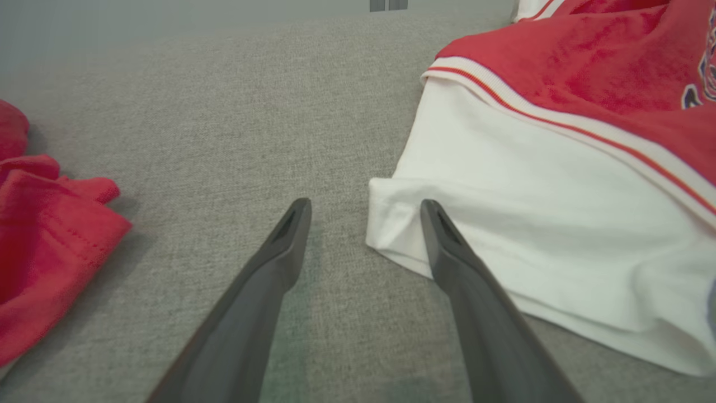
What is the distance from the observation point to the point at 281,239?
8.2 cm

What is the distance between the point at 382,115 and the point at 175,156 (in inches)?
4.53

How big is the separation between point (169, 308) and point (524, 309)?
12.7 cm

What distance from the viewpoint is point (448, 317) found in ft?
0.306

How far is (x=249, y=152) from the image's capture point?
5.61 inches

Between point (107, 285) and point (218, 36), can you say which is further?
point (218, 36)

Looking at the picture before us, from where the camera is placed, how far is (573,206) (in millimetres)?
108

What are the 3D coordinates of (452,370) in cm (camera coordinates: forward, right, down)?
(8.5, 3.0, 5.6)

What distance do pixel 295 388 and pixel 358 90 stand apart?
0.154m

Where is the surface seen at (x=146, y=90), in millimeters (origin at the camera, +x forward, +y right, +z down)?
(190, -151, -73)

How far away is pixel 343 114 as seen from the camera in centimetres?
15.8

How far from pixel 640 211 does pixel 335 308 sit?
4.93 inches

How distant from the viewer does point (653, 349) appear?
0.084 meters

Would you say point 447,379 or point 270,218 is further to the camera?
point 270,218

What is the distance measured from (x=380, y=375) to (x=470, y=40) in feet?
0.578

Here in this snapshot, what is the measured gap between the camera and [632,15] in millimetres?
138

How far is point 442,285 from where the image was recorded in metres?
0.084

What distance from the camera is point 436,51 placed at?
0.654ft

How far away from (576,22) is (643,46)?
1.44 inches

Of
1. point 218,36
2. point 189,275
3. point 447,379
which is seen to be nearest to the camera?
point 447,379

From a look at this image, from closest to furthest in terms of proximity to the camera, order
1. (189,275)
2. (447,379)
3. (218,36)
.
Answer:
(447,379)
(189,275)
(218,36)

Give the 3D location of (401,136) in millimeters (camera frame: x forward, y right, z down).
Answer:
(144, 23, -30)

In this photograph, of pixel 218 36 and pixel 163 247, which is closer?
pixel 163 247
